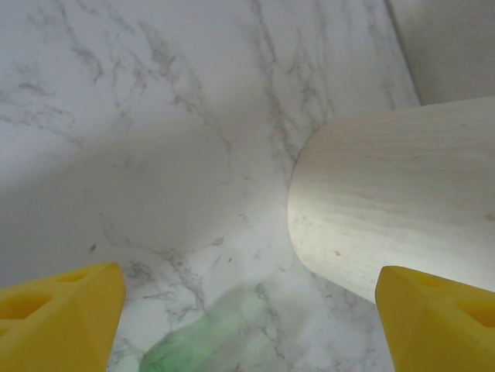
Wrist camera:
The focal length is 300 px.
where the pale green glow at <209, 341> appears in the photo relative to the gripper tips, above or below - Below.
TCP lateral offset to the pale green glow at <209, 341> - 4.2 centimetres to the left.
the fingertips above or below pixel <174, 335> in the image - Above.
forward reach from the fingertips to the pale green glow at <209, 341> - 12.2 centimetres.
